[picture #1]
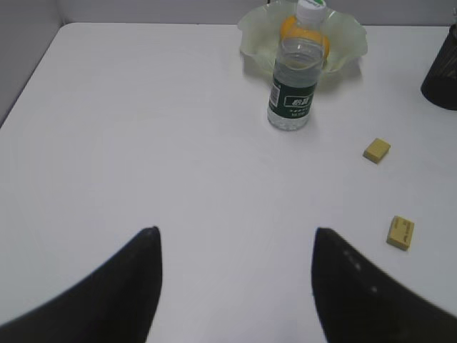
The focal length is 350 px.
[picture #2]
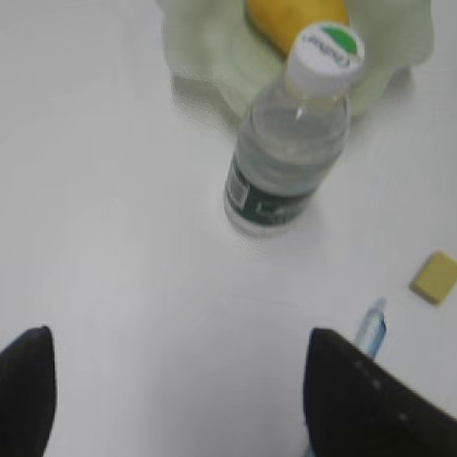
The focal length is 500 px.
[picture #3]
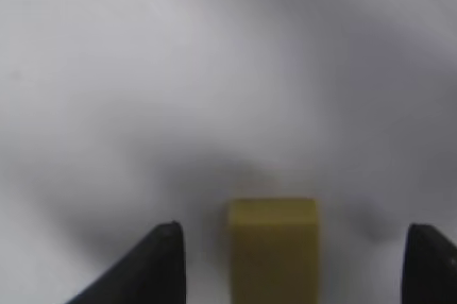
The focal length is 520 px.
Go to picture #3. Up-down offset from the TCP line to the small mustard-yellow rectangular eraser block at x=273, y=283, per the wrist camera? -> Just 0.7 cm down.
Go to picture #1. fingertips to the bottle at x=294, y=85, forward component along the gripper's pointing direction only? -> That'd be 34.4 cm.
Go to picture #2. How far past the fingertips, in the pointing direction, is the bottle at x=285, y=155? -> Close to 16.5 cm.
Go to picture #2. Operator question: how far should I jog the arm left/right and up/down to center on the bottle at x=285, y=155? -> I'd say 6.0 cm right and 1.3 cm up.
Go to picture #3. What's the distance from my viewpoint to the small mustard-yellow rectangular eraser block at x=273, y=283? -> Looks like 12.5 cm.
